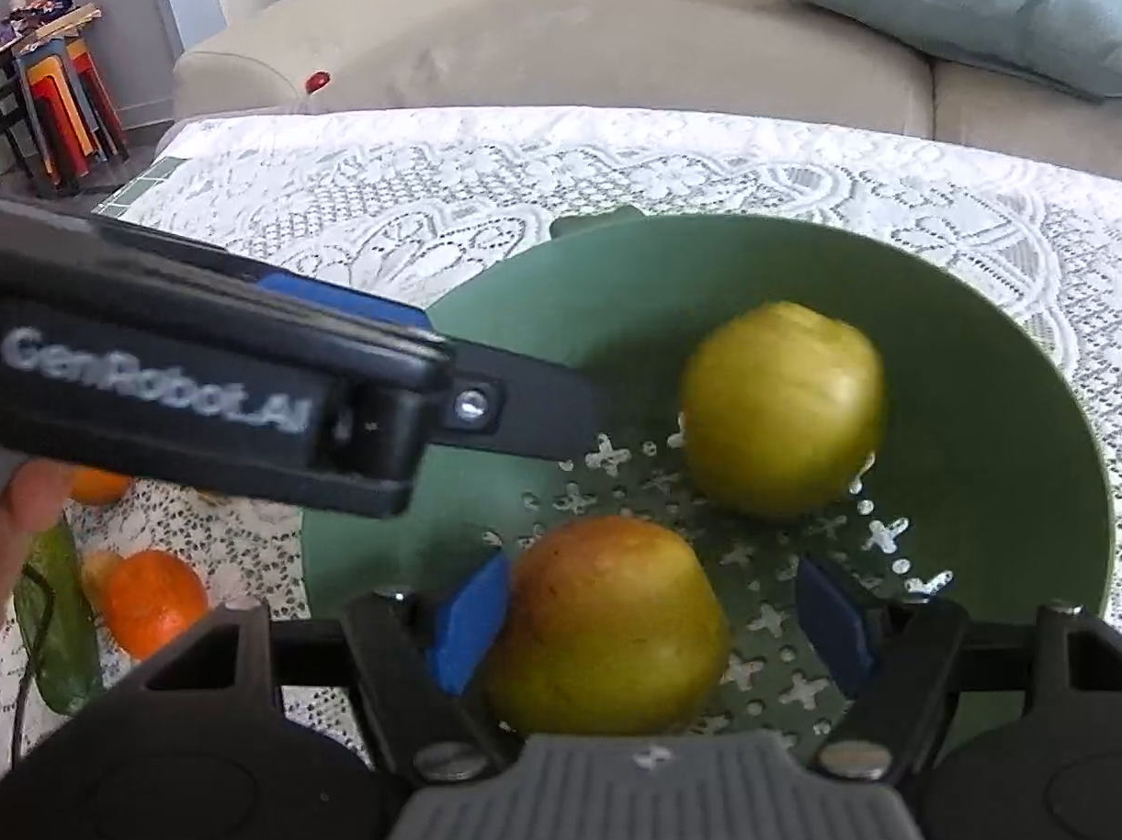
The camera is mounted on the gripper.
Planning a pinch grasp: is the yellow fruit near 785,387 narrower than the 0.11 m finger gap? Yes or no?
yes
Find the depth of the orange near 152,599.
0.187 m
